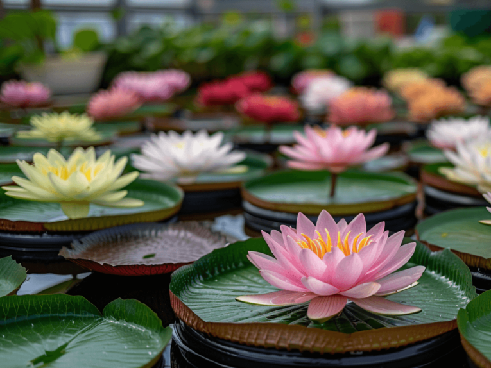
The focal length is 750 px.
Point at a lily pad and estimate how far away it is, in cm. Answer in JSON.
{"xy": [293, 324], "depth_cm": 58.1}
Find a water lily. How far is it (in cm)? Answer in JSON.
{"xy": [335, 267], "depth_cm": 57.7}
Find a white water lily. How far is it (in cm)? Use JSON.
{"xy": [186, 156], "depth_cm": 94.1}
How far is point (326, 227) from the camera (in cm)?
63.5
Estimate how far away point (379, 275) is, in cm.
59.8
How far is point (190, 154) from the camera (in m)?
0.947
